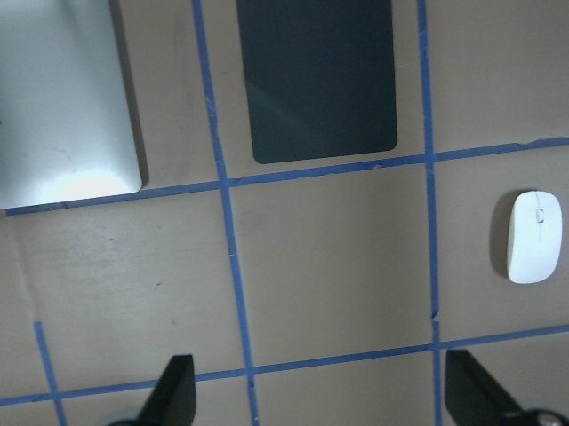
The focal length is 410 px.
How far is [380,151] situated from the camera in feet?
1.547

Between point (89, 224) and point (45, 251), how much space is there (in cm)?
6.3

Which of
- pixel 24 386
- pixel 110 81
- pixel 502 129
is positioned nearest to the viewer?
pixel 110 81

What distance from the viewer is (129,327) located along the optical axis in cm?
50.7

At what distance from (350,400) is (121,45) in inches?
20.00

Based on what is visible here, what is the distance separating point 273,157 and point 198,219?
0.372ft

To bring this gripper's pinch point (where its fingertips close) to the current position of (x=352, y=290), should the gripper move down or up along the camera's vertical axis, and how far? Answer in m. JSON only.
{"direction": "down", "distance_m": 0.038}

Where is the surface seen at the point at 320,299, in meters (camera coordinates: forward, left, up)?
(0.509, -0.042, -0.107)

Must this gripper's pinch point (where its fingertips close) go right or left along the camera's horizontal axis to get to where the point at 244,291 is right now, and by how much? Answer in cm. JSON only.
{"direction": "left", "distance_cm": 6.3}

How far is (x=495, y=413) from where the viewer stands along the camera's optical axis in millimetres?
111

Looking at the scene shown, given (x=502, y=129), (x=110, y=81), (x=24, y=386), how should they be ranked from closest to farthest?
1. (x=110, y=81)
2. (x=502, y=129)
3. (x=24, y=386)

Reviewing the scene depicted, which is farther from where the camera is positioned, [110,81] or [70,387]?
[70,387]

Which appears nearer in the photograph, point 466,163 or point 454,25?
point 454,25

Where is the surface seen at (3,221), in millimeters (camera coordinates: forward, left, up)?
(473, 326, -10)

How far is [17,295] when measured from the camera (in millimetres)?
492

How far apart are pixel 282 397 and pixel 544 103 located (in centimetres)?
47.7

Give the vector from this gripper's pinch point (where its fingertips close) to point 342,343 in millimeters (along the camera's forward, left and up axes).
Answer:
(363, -60, -108)

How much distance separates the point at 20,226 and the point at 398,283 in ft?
1.481

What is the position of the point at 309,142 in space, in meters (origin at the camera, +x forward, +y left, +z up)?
(0.466, -0.026, 0.080)

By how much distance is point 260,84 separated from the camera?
1.477ft

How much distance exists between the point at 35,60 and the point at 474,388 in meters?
0.494

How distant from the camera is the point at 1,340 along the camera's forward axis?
504 millimetres

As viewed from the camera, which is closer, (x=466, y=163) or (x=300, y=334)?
(x=466, y=163)

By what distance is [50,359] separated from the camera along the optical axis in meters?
0.512

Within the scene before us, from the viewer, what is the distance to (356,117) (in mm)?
461

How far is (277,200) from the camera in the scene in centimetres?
48.1

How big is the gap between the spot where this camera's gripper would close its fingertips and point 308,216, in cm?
33.1
